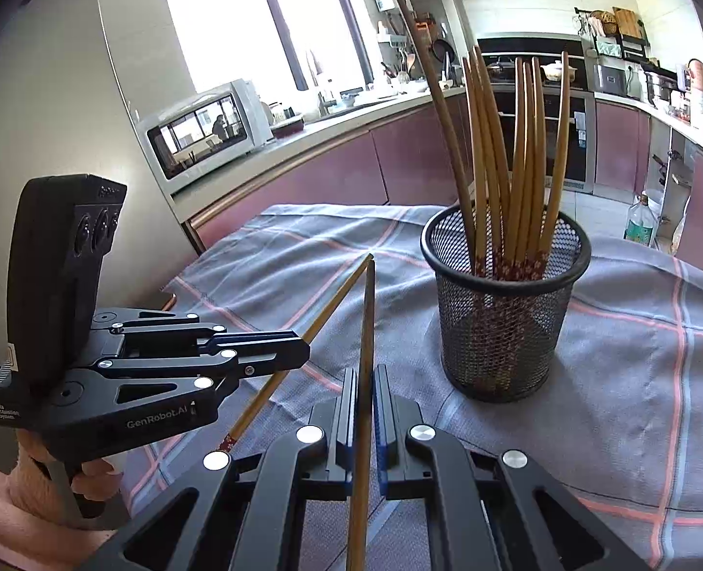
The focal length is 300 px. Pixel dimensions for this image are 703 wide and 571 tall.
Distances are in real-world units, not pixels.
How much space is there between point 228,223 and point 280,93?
1.206 m

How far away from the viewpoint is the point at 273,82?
4.420 ft

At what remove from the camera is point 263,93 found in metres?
1.321

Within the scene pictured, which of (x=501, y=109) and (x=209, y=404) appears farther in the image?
(x=501, y=109)

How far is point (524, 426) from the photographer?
141mm

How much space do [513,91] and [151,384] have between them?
234.8 cm

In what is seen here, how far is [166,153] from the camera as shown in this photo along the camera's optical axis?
652 millimetres

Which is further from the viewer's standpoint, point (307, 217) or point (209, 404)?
point (307, 217)

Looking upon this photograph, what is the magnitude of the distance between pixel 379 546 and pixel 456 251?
177mm

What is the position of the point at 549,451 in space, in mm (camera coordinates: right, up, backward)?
(111, -92, -122)

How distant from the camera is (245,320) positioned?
298 millimetres

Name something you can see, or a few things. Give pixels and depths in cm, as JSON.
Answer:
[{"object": "counter", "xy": [250, 168], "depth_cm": 67.3}]

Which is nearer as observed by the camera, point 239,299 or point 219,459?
point 219,459

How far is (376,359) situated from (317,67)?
1.408 m

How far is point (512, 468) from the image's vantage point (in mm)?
57

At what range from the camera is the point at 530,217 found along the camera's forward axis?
0.145 metres

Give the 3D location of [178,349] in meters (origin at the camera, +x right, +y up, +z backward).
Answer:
(-0.100, -0.035, -0.149)

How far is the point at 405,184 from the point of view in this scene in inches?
49.23
